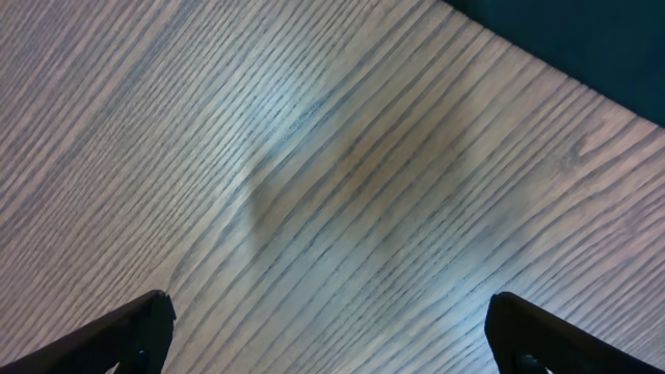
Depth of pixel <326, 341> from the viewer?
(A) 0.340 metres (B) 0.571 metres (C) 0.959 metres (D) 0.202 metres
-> (D) 0.202 metres
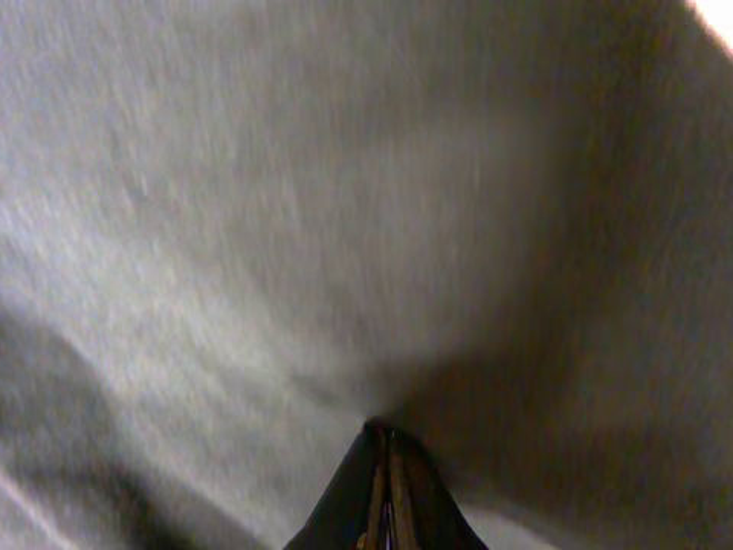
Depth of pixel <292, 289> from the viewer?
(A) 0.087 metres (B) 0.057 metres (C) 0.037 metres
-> (A) 0.087 metres
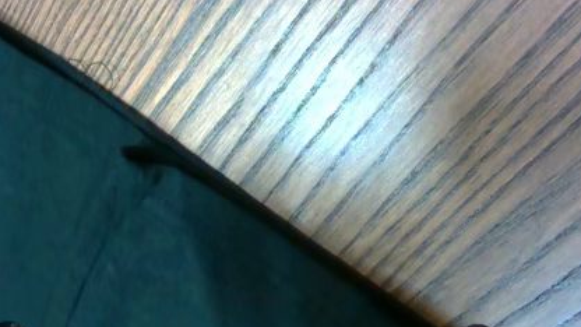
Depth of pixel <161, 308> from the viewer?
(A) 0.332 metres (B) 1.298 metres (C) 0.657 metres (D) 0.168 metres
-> (D) 0.168 metres
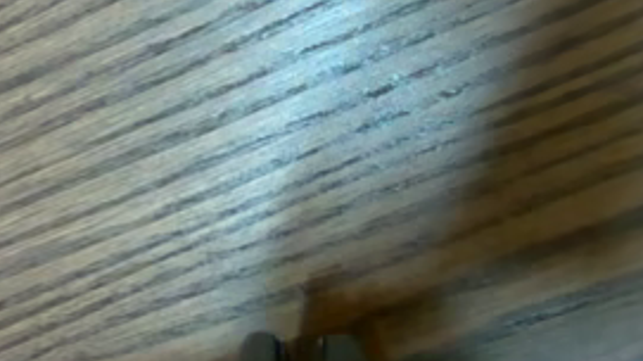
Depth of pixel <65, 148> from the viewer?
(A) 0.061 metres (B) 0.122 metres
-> (B) 0.122 metres
